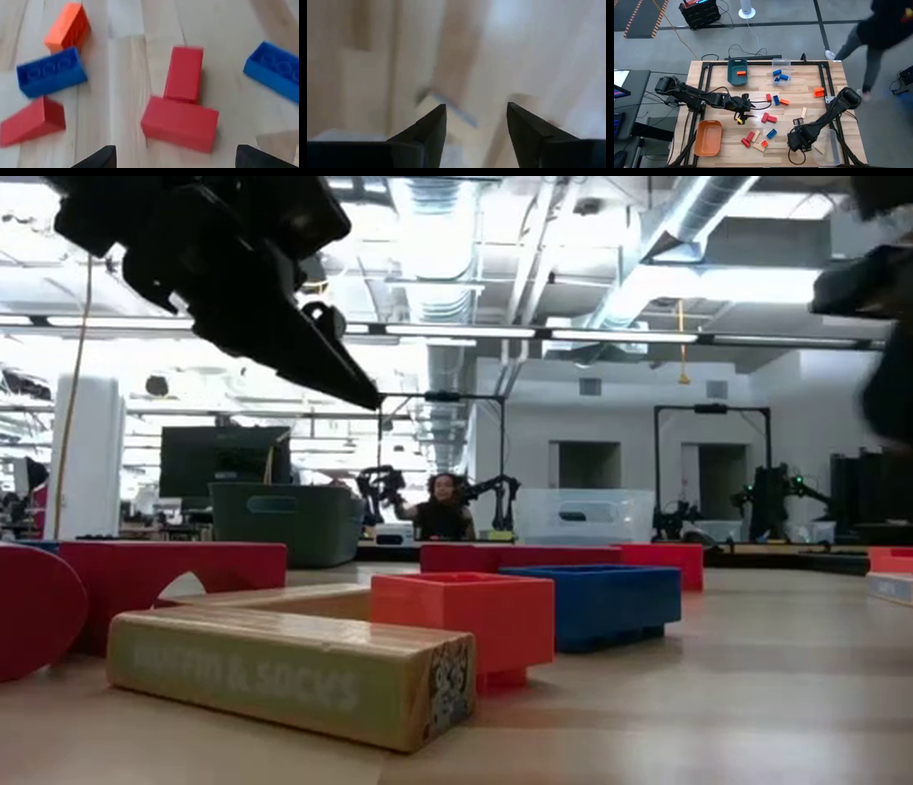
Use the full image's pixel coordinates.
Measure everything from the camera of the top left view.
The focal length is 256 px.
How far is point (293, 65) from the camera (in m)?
0.239
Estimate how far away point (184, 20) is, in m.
0.309
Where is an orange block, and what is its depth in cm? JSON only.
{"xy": [68, 27], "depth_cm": 27.4}
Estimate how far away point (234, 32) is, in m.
0.293
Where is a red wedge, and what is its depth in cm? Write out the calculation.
Pixel: (32, 121)
Endpoints: (25, 107), (34, 138)
Size in pixels = sqrt((34 - 25)**2 + (138 - 107)**2) = 32 px
True size ~ 3.0 cm
Distance from the camera = focal length * true size / size in pixels = 256 * 3.0 / 32 = 24.0 cm
